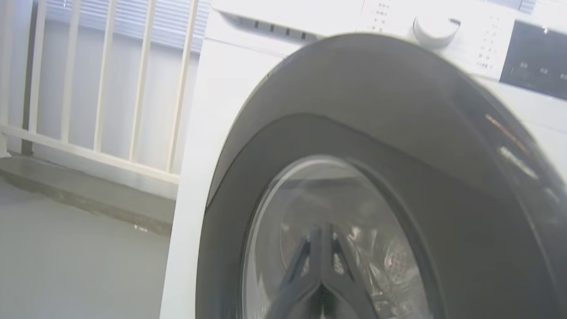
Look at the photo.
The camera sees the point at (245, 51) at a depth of 44 centimetres.
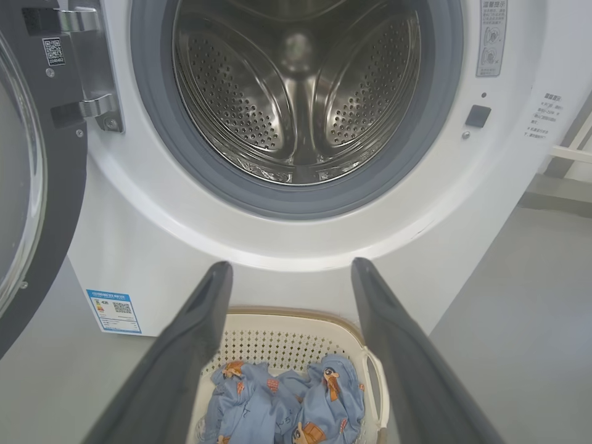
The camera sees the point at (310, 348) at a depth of 51 centimetres.
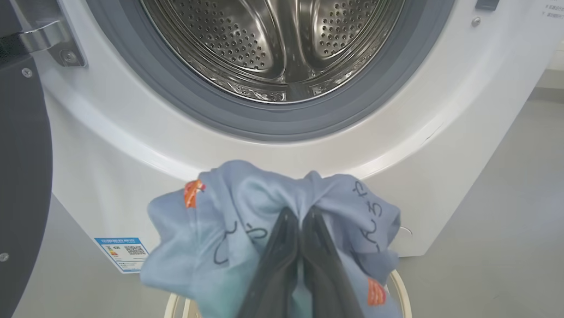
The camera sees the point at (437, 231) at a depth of 46 centimetres.
